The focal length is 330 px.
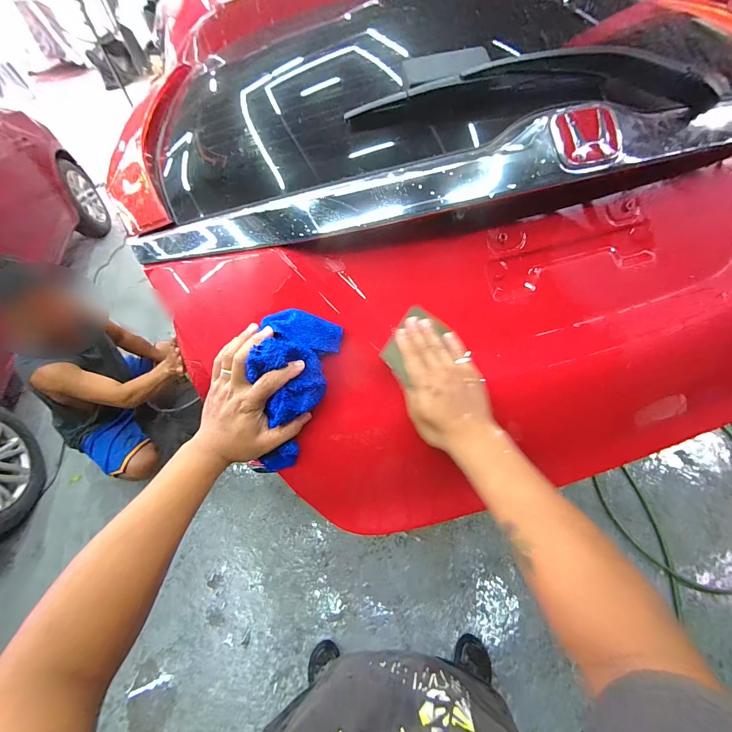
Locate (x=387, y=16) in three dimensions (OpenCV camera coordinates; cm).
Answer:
(4.2, -68.6, 63.9)

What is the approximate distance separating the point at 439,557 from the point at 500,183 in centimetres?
133.3

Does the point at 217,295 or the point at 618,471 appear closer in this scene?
the point at 217,295

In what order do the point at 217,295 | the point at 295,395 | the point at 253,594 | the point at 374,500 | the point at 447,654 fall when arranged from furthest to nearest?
the point at 253,594, the point at 447,654, the point at 217,295, the point at 374,500, the point at 295,395

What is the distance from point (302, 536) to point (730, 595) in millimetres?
1579

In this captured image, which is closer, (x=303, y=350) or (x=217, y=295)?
(x=303, y=350)

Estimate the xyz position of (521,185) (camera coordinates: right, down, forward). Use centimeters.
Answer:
(20.0, -23.3, 42.0)

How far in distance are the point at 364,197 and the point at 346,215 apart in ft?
0.102

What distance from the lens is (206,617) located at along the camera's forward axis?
4.074 ft

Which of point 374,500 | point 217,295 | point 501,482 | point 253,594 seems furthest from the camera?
point 253,594

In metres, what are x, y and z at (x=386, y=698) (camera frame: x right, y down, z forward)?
(0.020, 0.324, 0.317)

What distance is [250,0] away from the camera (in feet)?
1.891

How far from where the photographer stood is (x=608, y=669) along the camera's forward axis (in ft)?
0.848

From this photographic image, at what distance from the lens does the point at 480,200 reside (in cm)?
41.8

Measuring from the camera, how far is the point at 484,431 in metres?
0.372

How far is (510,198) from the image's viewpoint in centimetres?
43.7

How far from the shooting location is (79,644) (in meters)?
0.284

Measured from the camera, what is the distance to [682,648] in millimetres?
248

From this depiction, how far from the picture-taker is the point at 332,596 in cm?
127.2

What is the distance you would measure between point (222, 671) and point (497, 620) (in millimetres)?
1017

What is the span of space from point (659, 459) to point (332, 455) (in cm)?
175.9

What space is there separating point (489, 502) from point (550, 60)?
1.816 feet

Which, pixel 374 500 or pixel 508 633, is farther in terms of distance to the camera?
pixel 508 633
